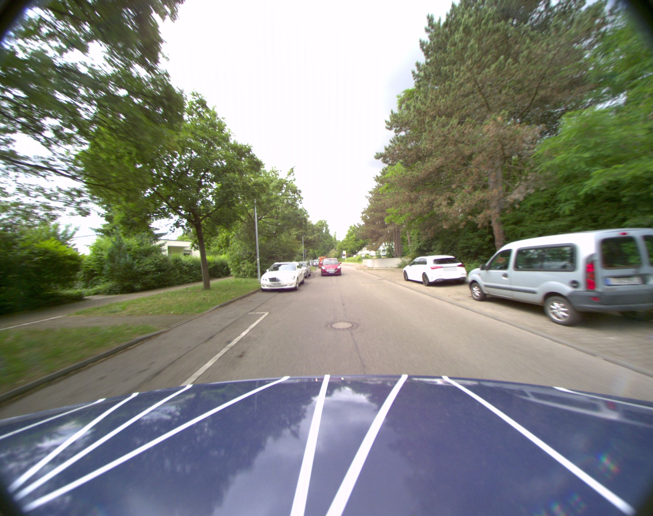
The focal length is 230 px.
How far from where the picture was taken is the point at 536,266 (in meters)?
5.31

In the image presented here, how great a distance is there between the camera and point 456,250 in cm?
1608

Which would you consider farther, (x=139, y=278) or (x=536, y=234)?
(x=139, y=278)

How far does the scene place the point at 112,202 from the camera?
6203mm

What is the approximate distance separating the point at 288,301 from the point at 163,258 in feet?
35.6

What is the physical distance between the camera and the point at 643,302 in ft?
12.6

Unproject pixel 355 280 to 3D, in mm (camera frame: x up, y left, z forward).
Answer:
(-1507, -2080, 17310)

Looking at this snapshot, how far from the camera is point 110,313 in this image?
756 centimetres

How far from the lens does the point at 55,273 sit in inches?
354

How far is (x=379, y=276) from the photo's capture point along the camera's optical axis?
19.7 meters

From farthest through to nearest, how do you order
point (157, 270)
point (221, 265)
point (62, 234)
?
point (221, 265)
point (157, 270)
point (62, 234)

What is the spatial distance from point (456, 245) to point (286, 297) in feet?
43.2

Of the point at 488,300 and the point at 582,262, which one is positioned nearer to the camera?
the point at 582,262

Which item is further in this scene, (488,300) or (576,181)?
(576,181)

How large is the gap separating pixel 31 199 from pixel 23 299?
5.81m

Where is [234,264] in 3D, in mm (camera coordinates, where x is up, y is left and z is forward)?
(-319, 7453, 18373)

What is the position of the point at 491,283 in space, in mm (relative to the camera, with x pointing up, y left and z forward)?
(-622, -4549, 6380)

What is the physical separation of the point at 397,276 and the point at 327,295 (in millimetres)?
10033

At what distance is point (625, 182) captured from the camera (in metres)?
5.55

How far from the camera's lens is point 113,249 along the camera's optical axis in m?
12.2

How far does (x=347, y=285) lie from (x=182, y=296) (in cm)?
876

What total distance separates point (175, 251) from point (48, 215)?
77.2ft

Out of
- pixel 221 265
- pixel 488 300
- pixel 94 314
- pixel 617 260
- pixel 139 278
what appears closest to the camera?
pixel 617 260
